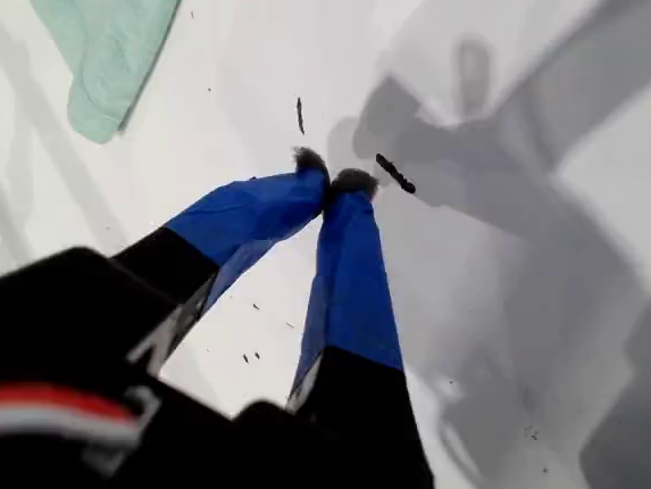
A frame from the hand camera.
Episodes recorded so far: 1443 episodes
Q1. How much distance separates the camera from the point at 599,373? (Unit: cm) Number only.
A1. 14.1

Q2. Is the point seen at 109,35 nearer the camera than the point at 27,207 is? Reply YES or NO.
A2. YES

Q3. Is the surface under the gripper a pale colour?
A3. Yes, it is.

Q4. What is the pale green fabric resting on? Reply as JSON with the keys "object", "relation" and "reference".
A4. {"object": "pale green fabric", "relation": "on", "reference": "white surface"}

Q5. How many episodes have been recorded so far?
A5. 1443 episodes

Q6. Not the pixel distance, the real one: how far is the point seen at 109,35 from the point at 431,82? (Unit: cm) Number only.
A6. 15.9

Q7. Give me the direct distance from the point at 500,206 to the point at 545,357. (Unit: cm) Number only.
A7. 4.3

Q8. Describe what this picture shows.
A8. A black gripper with blue-wrapped fingers and dark, worn tips is over a white surface scattered with small dark bits, with a piece of pale green fabric in the upper left corner and shadows on the right.

